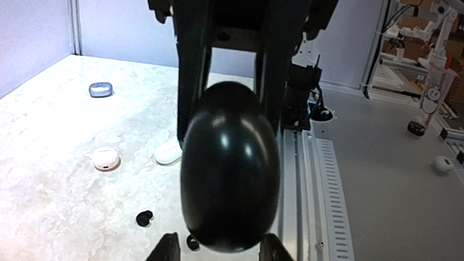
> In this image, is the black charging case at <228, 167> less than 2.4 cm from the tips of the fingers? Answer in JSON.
{"estimate": false}
